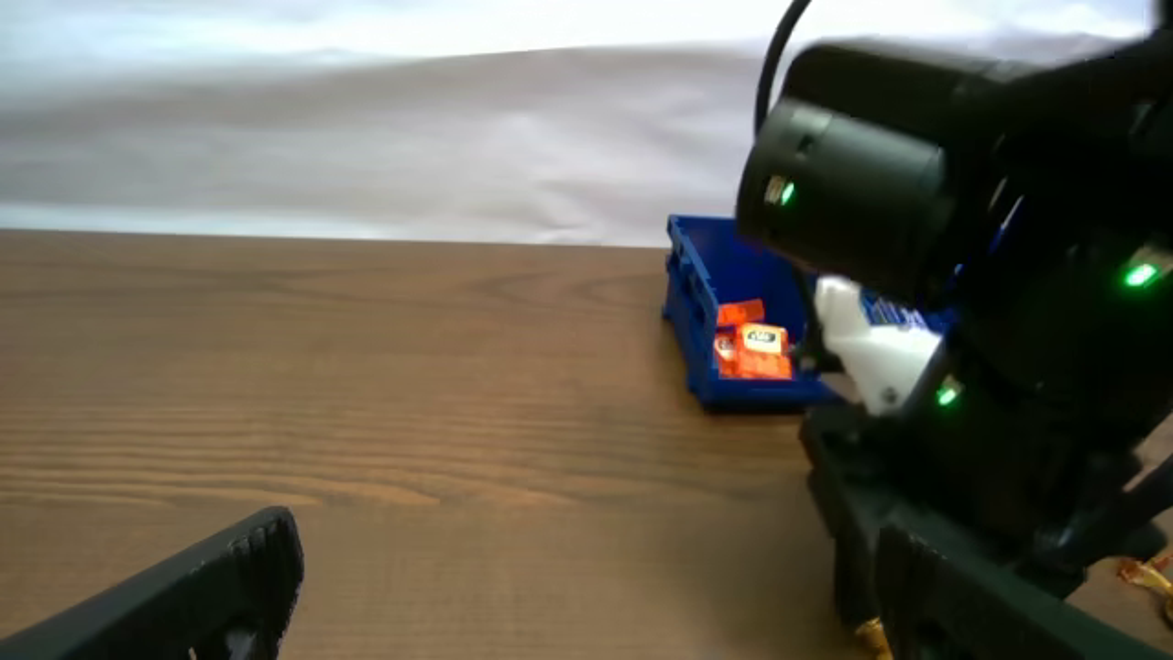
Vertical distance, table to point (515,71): 16.9 centimeters.
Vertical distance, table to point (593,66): 17.7 centimeters.
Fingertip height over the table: 17.0 centimeters.
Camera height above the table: 25.1 centimeters.
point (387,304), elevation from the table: 0.0 centimeters.
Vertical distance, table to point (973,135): 22.3 centimeters.
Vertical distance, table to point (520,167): 8.2 centimeters.
